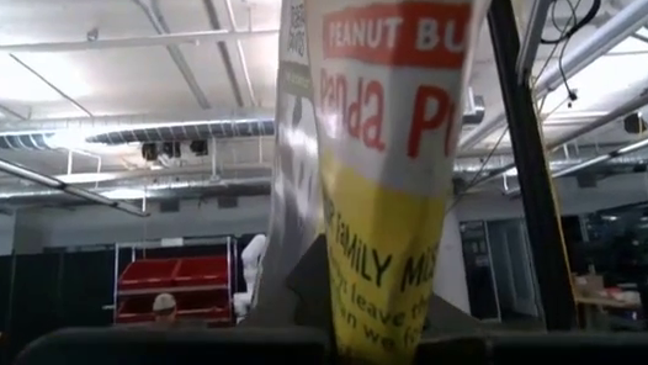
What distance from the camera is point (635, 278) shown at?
3769 mm

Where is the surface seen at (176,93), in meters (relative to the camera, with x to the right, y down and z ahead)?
(-1.537, -0.930, 4.100)

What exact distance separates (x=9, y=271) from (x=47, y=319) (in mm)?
747

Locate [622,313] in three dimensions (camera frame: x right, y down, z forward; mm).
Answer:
(2637, 1161, 3595)

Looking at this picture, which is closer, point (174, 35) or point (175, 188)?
point (174, 35)

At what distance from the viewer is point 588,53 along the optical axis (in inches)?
112.38

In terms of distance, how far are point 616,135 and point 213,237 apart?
4.926 meters

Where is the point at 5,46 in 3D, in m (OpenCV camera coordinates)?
(-2.568, -1.098, 3.090)

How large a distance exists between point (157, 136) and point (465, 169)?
378.2cm

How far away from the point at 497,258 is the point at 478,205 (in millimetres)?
681

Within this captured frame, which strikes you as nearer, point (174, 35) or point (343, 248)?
point (343, 248)

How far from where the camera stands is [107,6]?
2.863m

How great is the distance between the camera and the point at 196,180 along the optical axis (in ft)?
16.814

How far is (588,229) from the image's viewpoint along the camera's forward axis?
180.44 inches

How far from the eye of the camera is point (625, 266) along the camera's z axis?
3.914 meters

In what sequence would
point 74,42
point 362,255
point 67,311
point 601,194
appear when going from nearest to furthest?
point 362,255 → point 74,42 → point 67,311 → point 601,194

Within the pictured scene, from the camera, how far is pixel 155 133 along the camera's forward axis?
14.339ft

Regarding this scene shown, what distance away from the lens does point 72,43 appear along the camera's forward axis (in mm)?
3065

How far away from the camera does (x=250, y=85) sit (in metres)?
4.076

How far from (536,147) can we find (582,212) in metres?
4.914

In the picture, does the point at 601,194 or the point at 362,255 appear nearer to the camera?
the point at 362,255

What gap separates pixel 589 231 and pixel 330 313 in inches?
212.87

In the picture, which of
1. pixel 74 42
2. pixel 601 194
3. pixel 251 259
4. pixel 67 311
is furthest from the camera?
pixel 601 194
